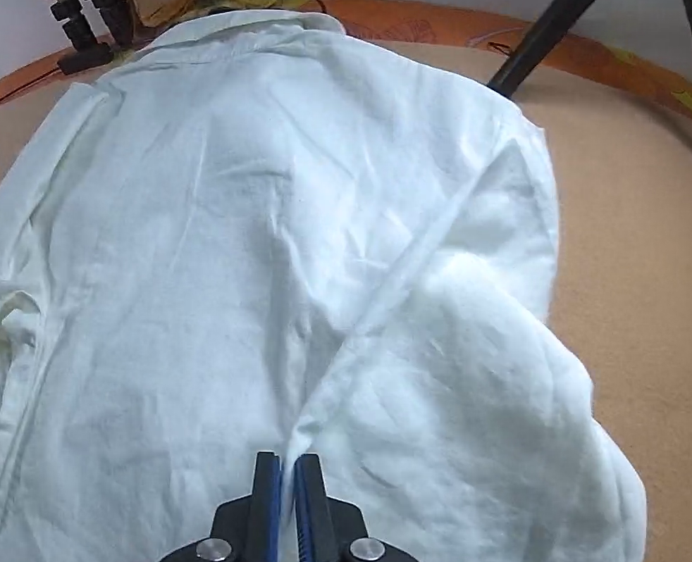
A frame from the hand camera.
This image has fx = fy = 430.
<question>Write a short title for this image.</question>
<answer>Gripper Folding a White Shirt</answer>
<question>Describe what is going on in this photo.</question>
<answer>A white garment with a collar is spread out on a tan surface, and a black gripper at the bottom of the view is pinching a fold of its fabric. Part of the cloth on the right is folded over. Behind it are some dark equipment parts and a strip of orange patterned material.</answer>
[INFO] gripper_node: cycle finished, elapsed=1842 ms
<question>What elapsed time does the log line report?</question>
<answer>1842 ms</answer>
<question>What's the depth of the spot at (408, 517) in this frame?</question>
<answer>The spot at (408, 517) sits 4.8 in from the camera.</answer>
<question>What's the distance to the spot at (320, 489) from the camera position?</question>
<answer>Along the camera's viewing axis, the spot at (320, 489) is 3.7 in out.</answer>
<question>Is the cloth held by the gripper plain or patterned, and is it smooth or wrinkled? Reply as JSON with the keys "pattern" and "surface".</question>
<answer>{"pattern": "plain", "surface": "wrinkled"}</answer>
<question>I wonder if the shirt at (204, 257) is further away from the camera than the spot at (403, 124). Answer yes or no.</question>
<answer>no</answer>
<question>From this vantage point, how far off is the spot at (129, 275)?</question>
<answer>The camera sees the spot at (129, 275) at a depth of 7.3 in.</answer>
